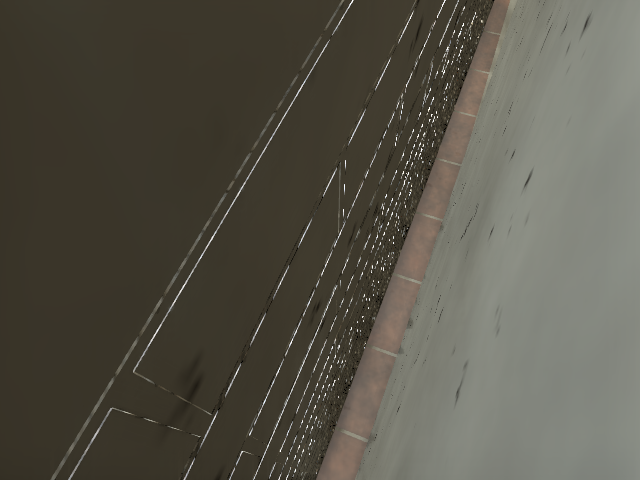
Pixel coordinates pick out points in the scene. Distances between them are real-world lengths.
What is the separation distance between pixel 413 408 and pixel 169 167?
22.33 inches

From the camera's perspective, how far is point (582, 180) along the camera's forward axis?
0.227 metres

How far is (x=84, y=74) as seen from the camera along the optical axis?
0.207 ft

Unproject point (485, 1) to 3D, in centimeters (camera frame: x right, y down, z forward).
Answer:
(48.9, -70.5, 135.0)

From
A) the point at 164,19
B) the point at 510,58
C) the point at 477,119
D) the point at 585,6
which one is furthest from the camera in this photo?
the point at 477,119

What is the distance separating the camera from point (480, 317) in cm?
36.1

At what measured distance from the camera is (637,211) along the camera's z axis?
0.155 meters

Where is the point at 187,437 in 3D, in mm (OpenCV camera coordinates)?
(-45, 67, 154)

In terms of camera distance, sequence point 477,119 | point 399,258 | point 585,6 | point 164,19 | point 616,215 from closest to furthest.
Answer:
point 164,19 → point 616,215 → point 585,6 → point 399,258 → point 477,119

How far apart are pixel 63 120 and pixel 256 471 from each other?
0.305m

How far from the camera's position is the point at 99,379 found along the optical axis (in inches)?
3.62

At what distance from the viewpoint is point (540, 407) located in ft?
0.584

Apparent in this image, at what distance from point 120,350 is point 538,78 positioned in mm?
555

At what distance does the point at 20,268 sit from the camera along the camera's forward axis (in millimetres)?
64

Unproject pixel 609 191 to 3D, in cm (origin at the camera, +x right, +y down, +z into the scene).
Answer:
(11.8, -2.0, 18.7)

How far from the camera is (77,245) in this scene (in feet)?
0.240

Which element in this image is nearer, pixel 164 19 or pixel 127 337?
pixel 164 19

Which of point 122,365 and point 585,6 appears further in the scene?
point 585,6

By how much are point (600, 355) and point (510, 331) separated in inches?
4.62

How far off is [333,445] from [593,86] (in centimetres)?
147.1

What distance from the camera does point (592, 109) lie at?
25.4cm

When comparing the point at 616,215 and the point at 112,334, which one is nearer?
the point at 112,334

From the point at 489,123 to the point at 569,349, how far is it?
1039 millimetres
